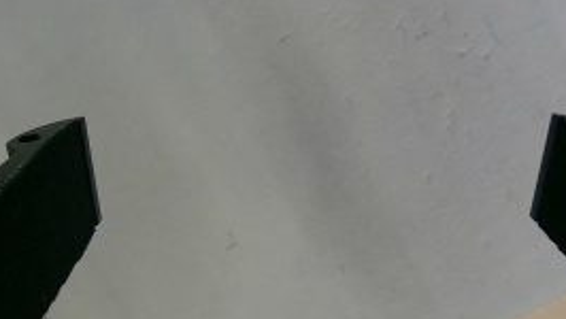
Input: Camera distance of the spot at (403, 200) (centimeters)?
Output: 21.7 cm.
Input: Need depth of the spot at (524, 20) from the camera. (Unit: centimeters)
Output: 20.0 cm from the camera.
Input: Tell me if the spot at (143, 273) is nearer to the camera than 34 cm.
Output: yes
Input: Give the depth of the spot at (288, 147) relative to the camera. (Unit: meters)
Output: Depth: 0.211 m.
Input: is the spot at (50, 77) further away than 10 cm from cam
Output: yes
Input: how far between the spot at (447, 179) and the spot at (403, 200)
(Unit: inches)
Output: Around 0.9 in, point to point.
